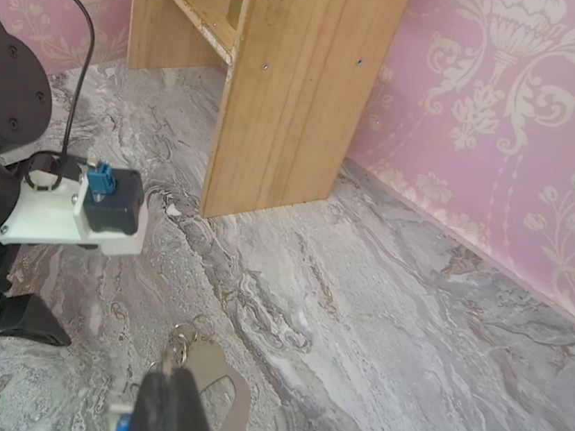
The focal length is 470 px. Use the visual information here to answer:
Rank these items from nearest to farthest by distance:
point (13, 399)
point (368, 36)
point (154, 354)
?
point (13, 399) → point (154, 354) → point (368, 36)

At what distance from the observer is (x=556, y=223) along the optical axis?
0.687 metres

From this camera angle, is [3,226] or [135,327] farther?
[135,327]

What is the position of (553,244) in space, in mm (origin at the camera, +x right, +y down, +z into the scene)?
(314, 24, 701)

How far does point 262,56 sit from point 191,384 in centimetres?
43.7

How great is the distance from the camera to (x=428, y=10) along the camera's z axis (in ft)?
2.204

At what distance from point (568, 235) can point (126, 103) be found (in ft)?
2.058

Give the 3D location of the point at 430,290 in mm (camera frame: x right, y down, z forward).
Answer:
(160, 77, 650)

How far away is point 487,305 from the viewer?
66.2 centimetres

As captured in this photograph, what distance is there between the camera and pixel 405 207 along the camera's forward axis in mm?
758

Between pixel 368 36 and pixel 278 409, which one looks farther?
pixel 368 36

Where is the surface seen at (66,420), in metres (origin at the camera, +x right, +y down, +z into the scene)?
(-0.188, 0.163, 0.395)

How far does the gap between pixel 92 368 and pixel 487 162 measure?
1.822 ft

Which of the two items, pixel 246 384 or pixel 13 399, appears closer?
pixel 13 399

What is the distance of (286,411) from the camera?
47.6 centimetres

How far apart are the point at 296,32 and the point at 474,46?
280 millimetres

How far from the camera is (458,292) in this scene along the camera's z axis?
2.174ft

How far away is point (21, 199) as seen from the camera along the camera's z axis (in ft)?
0.932

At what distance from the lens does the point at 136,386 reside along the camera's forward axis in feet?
1.437

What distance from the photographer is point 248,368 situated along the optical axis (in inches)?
19.32

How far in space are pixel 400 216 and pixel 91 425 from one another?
1.623 ft

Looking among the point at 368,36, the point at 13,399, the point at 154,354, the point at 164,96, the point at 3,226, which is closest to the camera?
the point at 3,226

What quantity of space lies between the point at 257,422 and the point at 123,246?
0.778 feet
